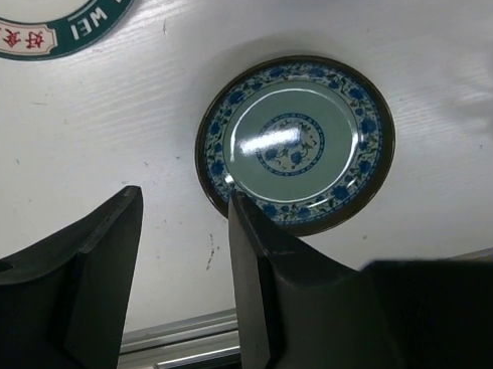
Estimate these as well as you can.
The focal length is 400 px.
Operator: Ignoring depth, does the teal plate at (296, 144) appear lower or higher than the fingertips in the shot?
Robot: higher
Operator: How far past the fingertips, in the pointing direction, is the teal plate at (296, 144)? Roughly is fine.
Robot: approximately 5 inches
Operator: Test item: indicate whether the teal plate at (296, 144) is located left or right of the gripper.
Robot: right
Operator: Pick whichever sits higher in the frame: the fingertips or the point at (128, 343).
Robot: the fingertips
